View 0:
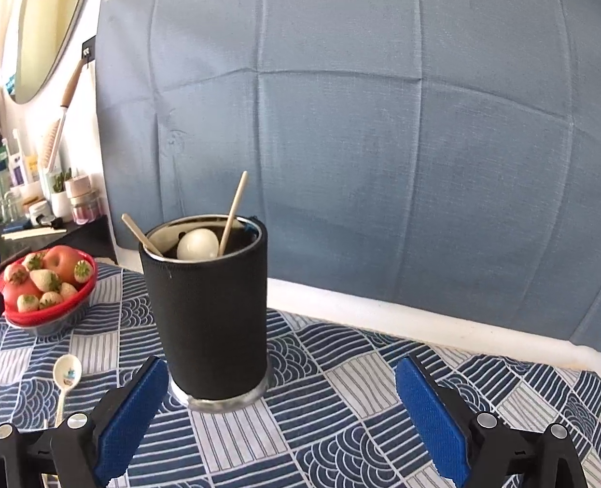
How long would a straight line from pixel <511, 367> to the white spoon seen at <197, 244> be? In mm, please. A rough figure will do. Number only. 409
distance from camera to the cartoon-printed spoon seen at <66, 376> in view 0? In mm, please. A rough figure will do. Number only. 241
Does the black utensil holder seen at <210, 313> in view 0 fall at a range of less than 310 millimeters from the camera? yes
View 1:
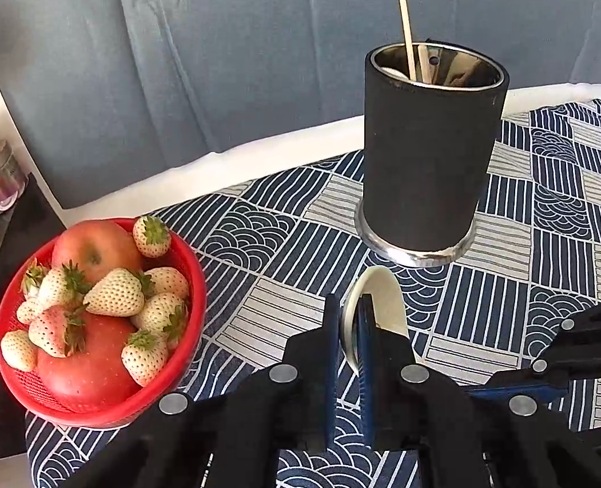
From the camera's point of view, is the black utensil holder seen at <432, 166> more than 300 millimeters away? no
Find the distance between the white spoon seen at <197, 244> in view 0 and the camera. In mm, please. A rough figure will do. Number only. 264
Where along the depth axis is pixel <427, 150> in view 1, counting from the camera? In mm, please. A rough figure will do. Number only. 217
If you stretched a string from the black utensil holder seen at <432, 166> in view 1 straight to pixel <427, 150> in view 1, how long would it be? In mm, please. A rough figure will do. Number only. 13
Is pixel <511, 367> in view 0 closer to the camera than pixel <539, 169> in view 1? yes
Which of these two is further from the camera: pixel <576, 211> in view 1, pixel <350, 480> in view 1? pixel <576, 211> in view 1
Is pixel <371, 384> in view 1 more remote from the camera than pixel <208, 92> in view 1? no
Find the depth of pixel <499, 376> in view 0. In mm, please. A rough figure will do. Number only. 281
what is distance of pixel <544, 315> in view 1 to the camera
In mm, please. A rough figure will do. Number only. 241
